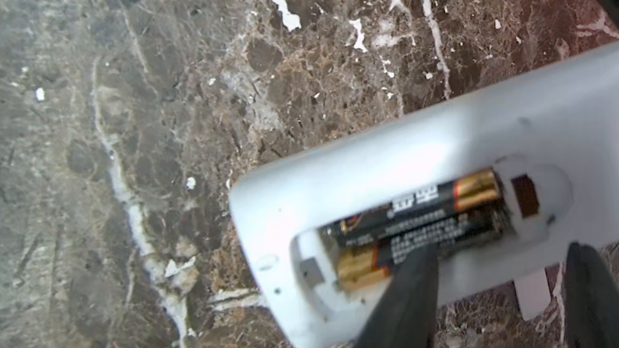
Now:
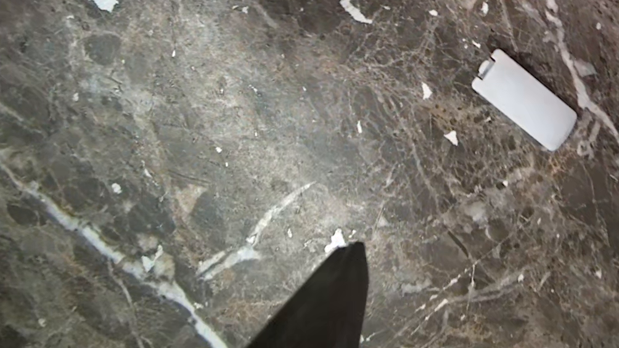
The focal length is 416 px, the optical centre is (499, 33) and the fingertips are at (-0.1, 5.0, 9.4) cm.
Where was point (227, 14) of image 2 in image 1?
[375, 90]
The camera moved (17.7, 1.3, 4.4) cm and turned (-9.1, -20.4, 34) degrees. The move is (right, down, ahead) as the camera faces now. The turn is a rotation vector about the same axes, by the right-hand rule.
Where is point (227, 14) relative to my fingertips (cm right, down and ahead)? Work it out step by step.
In image 1: (375, 90)
Lens distortion: small
Corrected for the turn = (375, 90) rotated by (9.1, 20.4, -34) degrees = (551, 41)
Parallax in x = 551 - 227 = 324 px
Pixels from centre = 551 - 499 = 52 px
Depth = (focal length · move right - pixels from centre · move ahead) / parallax = (416 · 17.7 - 52 · 4.4) / 324 = (7363.2 - 228.8) / 324 = 7134.4 / 324 = 22.0 cm
Right of the camera = (x - centre x) · depth / focal length = (227 - 499) · 22.0 / 416 = -14.4 cm
Down from the camera = (y - centre y) · depth / focal length = (14 - 33) · 22.0 / 416 = -1.0 cm
From the fingertips = (right, down, depth) - fingertips = (-14.4, -1.0, 22.0) - (-0.1, 5.0, 9.4) = (-14.3, -6.0, 12.6) cm
Between the fingers? no
